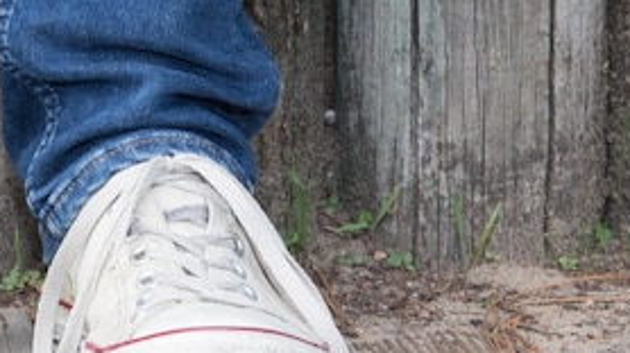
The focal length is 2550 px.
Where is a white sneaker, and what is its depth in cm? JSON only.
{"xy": [186, 311], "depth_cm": 100.5}
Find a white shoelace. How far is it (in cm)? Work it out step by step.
Location: (177, 256)
Edges: (46, 277), (288, 254)
Size in the image = √((288 − 46)² + (277 − 254)²) = 243 px
Physical size ≈ 10.1 cm
Depth = focal length × physical size ÷ size in the image = 2550 × 10.1 ÷ 243 = 106.0 cm
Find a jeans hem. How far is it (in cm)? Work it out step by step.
Location: (116, 164)
Edges: (39, 216), (209, 139)
Size in the image = √((209 − 39)² + (216 − 139)²) = 187 px
Physical size ≈ 8.0 cm
Depth = focal length × physical size ÷ size in the image = 2550 × 8.0 ÷ 187 = 109.1 cm
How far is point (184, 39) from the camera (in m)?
1.088
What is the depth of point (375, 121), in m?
1.260
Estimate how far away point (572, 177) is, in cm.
125.4
